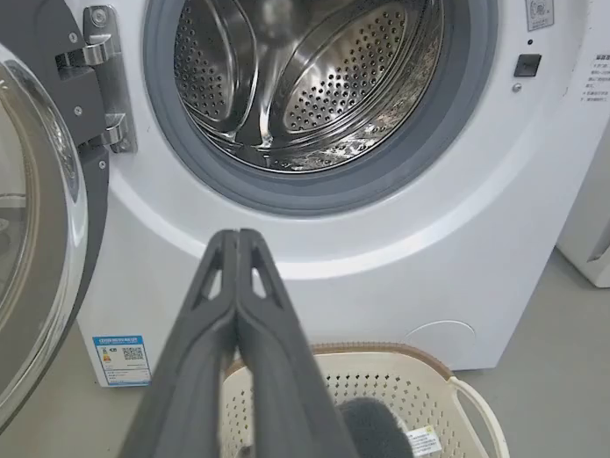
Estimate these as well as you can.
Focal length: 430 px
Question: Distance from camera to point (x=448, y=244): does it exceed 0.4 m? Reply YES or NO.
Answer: YES

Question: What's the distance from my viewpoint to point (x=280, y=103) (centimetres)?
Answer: 81.0 cm

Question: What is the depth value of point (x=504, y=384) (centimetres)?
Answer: 71.8 cm

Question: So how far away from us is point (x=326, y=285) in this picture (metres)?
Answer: 0.549 m

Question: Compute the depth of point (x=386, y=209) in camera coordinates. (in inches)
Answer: 20.6 in

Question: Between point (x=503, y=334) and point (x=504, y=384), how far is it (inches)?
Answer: 4.5 in

